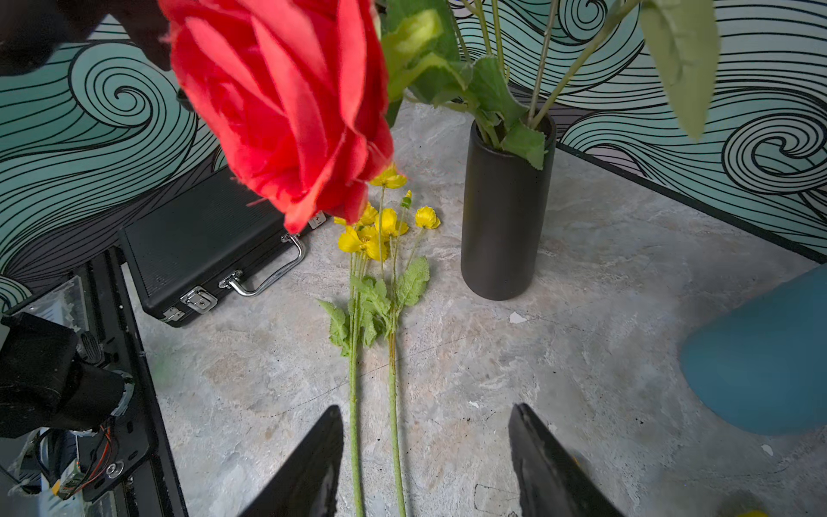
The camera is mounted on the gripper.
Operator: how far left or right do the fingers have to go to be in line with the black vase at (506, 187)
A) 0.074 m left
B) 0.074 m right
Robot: B)
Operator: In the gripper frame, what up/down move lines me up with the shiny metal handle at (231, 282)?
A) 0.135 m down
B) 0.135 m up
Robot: A)
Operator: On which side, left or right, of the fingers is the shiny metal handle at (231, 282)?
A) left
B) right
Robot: A)
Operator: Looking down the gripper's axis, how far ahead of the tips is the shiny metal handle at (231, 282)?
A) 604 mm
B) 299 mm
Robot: B)
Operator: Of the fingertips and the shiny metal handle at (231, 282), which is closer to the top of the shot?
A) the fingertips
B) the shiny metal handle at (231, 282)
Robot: B)
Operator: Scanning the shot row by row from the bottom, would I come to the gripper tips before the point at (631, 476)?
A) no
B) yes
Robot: A)
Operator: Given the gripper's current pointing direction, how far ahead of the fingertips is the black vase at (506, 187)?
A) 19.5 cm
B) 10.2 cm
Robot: A)
